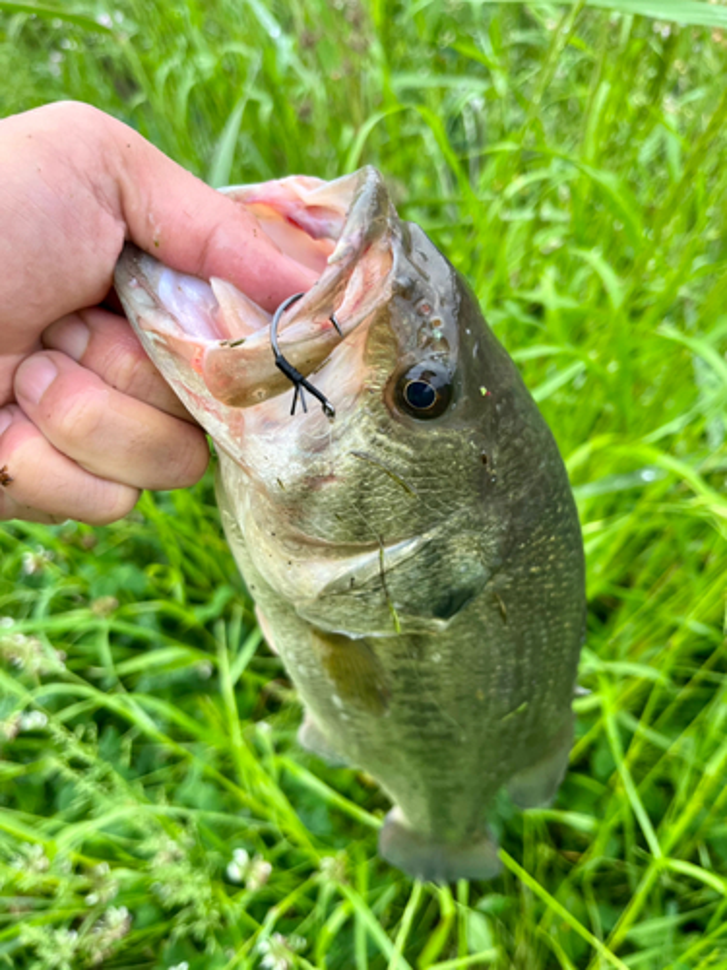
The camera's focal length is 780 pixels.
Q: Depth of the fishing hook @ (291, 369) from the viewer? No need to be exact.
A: 225 mm.
